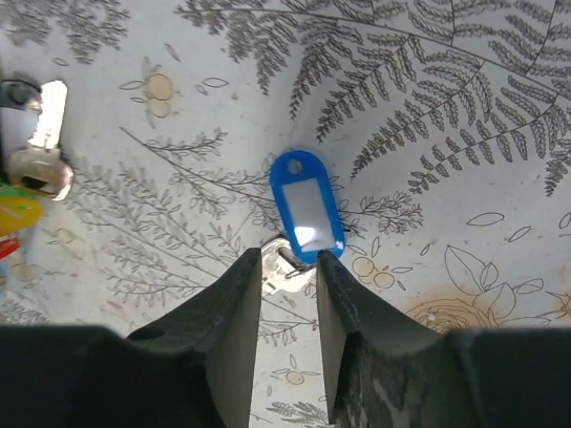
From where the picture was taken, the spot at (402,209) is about 152mm away.
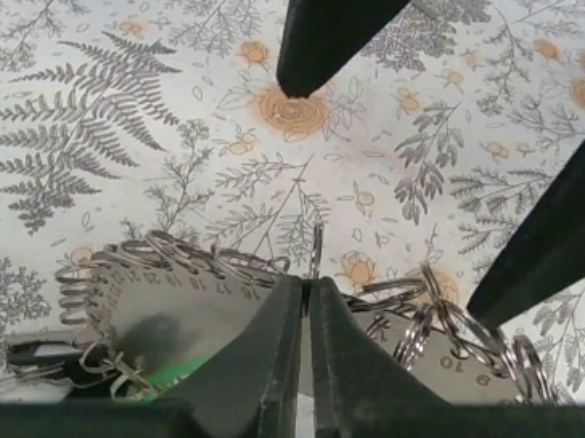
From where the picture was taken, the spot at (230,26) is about 418mm away.
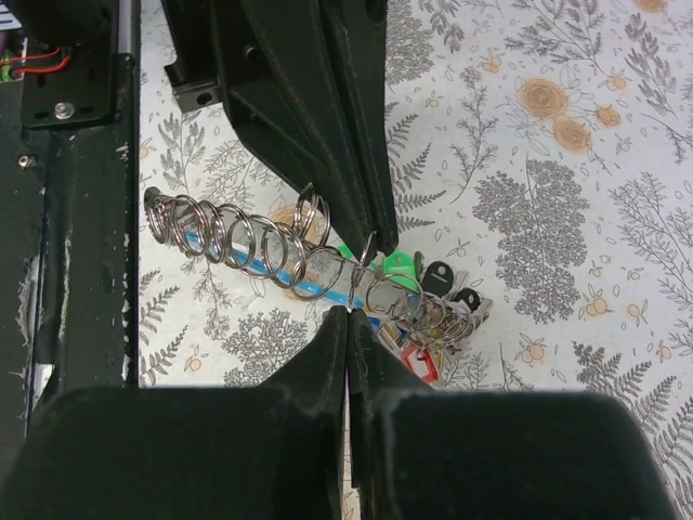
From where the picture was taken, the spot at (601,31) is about 375mm away.
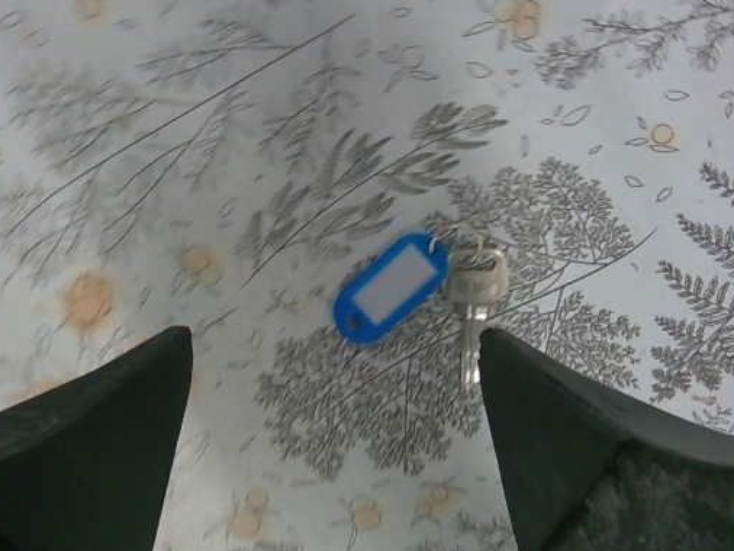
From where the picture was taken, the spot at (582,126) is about 206mm away.
